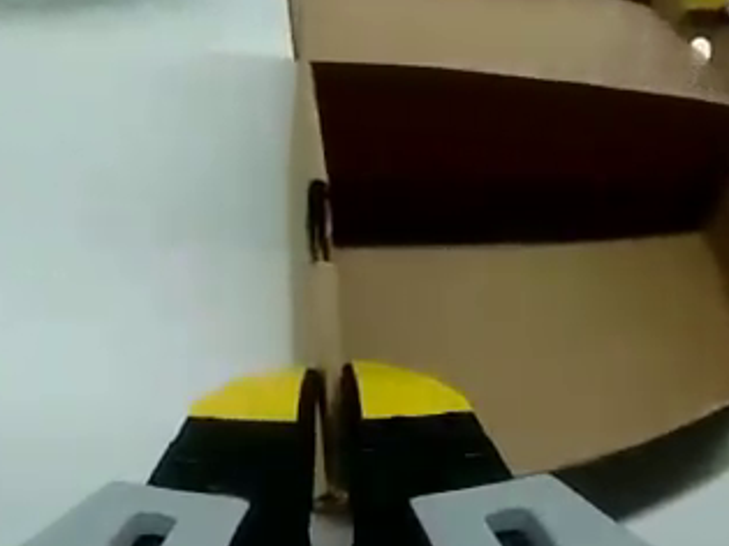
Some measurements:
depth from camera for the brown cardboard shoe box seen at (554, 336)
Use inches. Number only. 8.7
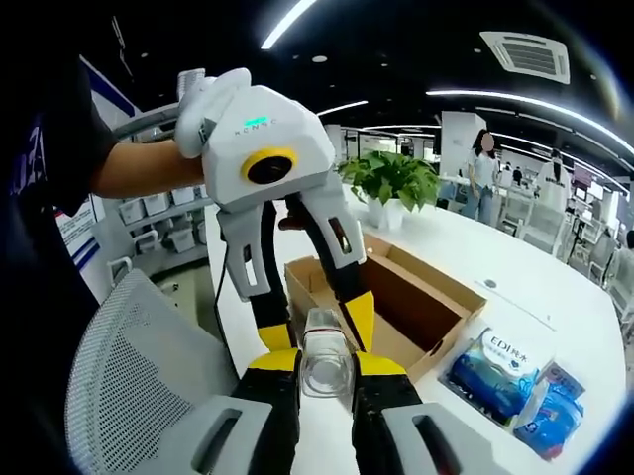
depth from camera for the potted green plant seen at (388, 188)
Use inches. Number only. 24.4
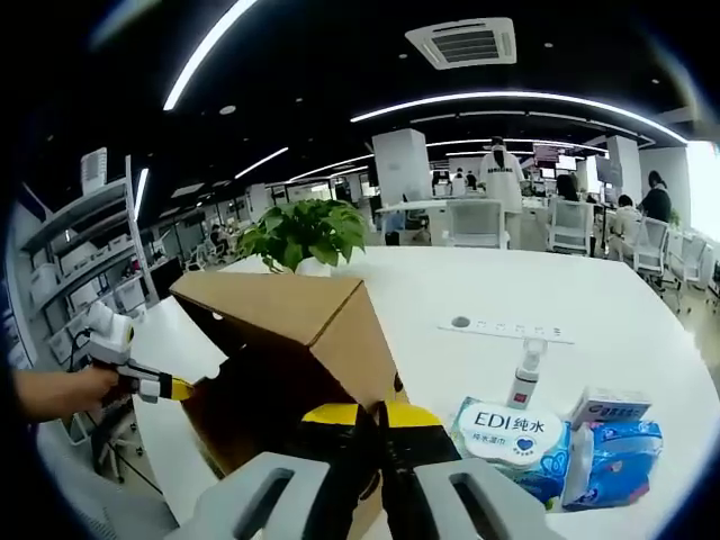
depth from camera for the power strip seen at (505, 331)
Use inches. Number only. 16.2
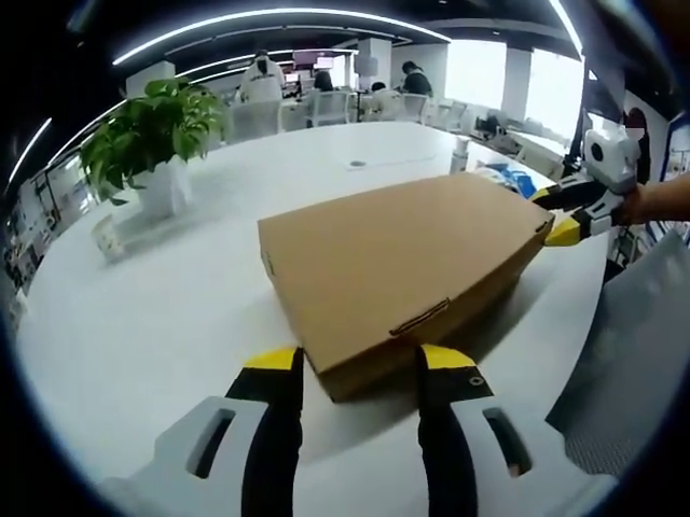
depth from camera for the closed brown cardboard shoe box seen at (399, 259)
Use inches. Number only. 5.5
